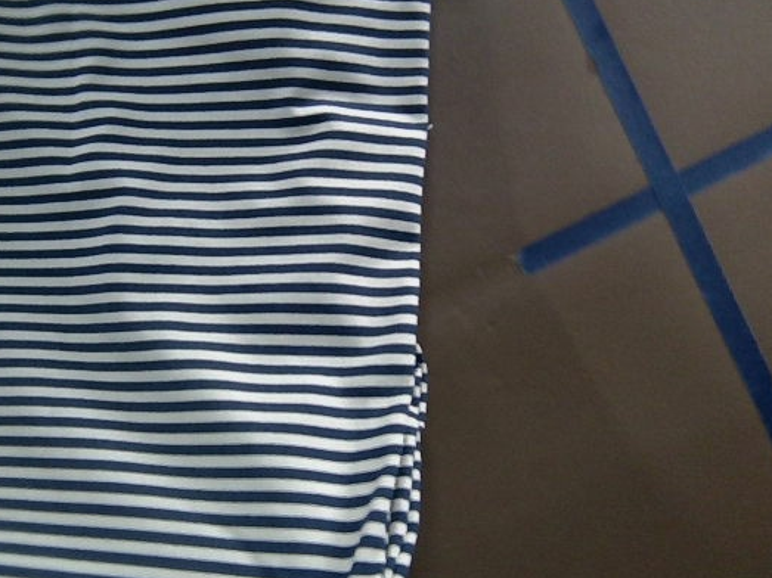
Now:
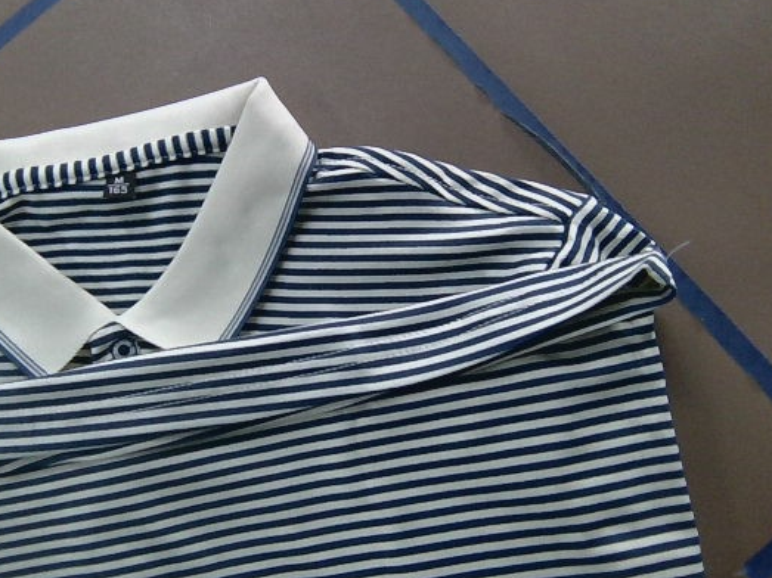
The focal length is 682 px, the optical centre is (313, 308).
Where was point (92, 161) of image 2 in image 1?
out of view
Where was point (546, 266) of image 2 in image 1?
out of view
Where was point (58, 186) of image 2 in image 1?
out of view
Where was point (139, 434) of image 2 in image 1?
out of view
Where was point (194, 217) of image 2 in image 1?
out of view
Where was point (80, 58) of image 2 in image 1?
out of view
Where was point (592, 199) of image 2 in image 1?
out of view
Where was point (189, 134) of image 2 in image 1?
out of view
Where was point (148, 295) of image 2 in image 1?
out of view
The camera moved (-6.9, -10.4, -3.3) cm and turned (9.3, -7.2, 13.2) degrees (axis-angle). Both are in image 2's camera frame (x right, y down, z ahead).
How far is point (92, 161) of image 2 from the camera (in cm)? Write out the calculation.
Match in image 1: out of view, so can't triangulate
Estimated depth ≈ 31.5 cm
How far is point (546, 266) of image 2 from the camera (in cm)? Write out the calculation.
Match in image 1: out of view, so can't triangulate
Estimated depth ≈ 28.2 cm
